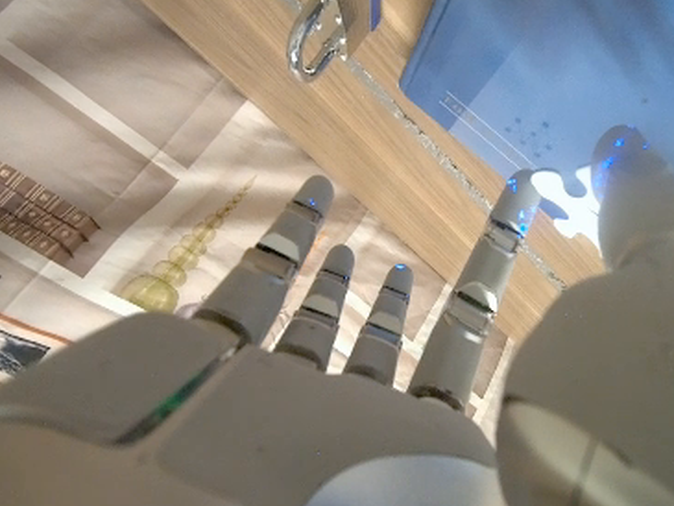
Question: what's the gap in depth from the surface at (72, 231) to the surface at (362, 265)
Answer: Approximately 9 cm.

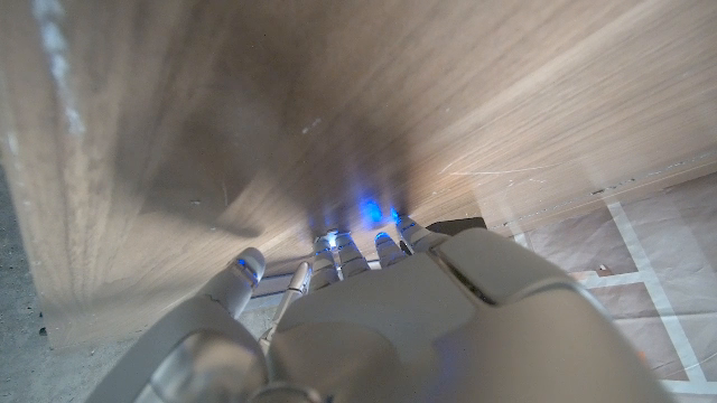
Question: what's the gap in depth from the surface at (418, 39) to the surface at (401, 127)
Answer: Approximately 3 cm.

